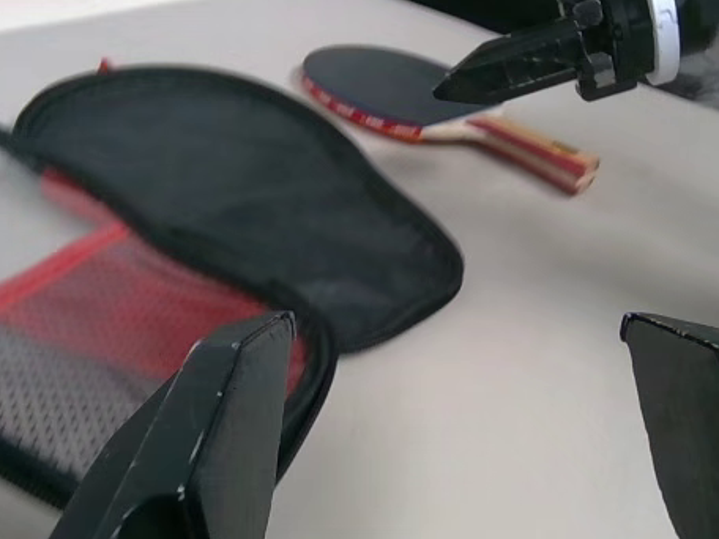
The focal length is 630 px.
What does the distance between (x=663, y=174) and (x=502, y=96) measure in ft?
0.697

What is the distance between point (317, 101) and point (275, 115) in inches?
2.03

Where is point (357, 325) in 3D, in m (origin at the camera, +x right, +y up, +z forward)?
(0.000, -0.024, 0.268)

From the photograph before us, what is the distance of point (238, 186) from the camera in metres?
0.335

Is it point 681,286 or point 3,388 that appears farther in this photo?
point 681,286

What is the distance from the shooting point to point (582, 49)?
29.0 centimetres

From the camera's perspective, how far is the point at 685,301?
32.7 centimetres

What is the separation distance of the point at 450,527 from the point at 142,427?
158 mm

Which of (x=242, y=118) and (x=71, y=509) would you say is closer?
(x=71, y=509)

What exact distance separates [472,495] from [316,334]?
0.087 m

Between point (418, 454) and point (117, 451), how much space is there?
0.170 metres

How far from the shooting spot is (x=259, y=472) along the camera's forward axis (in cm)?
8.0

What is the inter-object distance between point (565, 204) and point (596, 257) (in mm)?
55

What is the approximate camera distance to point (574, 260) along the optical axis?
0.341 metres

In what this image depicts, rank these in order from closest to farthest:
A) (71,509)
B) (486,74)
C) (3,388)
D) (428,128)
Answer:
(71,509), (3,388), (486,74), (428,128)

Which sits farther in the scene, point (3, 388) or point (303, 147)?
point (303, 147)

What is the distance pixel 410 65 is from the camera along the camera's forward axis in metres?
0.502

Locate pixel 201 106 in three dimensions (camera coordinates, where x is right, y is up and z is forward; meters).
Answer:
(-0.097, 0.101, 0.394)

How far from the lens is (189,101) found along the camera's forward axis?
0.394 meters

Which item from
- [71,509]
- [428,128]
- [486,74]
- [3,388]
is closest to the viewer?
[71,509]

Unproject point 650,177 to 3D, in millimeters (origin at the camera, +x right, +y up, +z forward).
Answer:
(216, 69, 444)

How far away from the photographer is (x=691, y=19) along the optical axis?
0.917ft

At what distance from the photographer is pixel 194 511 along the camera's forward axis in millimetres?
61
